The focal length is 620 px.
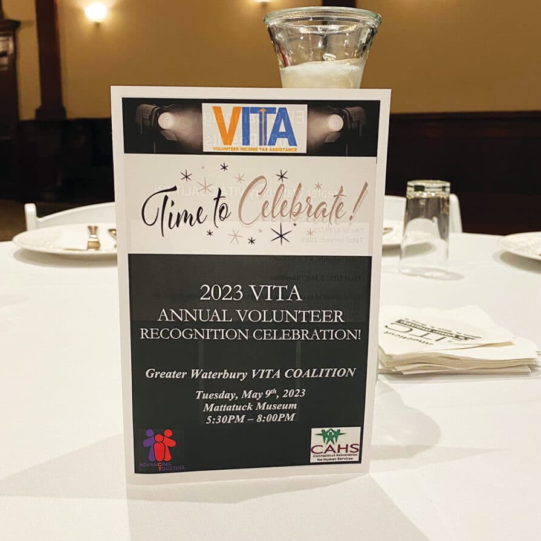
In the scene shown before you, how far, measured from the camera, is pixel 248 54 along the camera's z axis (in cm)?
507

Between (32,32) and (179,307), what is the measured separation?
6.32 m

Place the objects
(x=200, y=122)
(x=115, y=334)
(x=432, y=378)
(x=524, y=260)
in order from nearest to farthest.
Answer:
(x=200, y=122), (x=432, y=378), (x=115, y=334), (x=524, y=260)

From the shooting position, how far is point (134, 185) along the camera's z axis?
34 centimetres

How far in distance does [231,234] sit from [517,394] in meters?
0.31

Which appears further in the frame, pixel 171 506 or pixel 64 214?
pixel 64 214

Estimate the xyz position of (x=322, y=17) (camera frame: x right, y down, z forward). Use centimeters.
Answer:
(4, -18, 45)

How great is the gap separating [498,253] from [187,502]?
0.90m

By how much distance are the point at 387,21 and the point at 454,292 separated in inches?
162

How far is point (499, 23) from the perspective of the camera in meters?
4.24

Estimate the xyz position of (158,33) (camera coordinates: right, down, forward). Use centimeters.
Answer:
(-98, -207, 541)

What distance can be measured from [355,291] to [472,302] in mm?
496

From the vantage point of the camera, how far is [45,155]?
5951mm

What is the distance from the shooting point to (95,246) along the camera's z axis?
106 centimetres

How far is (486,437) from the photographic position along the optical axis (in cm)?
45

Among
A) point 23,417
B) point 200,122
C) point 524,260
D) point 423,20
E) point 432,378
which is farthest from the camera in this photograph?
point 423,20

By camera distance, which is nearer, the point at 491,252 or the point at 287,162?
the point at 287,162

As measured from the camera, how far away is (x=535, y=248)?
1081 mm

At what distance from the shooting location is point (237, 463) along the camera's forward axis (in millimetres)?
384

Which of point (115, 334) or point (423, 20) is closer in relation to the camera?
point (115, 334)

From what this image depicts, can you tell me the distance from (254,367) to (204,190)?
0.36ft

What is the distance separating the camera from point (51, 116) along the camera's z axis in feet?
19.1

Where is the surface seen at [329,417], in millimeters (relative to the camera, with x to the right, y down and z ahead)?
(36, 90, 384)
